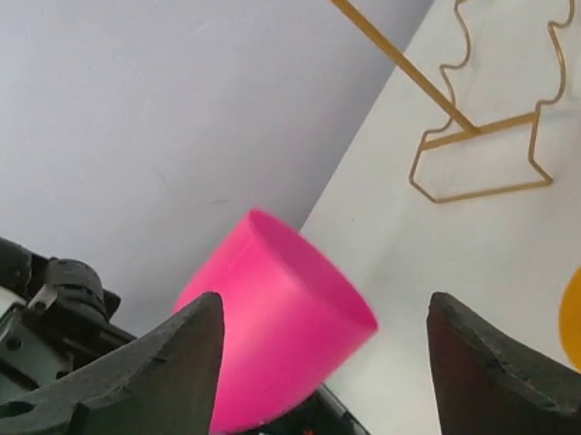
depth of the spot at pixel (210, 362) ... 13.2 cm.
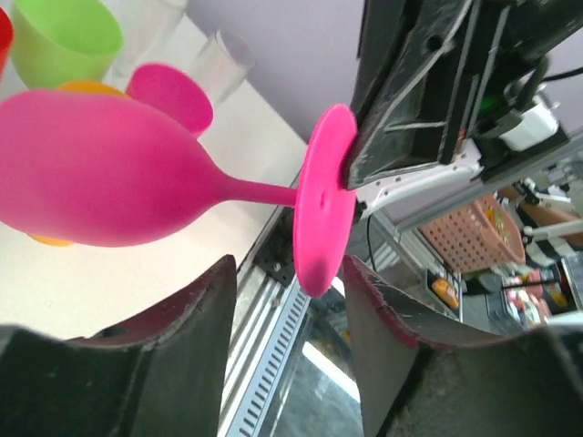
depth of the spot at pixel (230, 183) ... 14.4 cm.
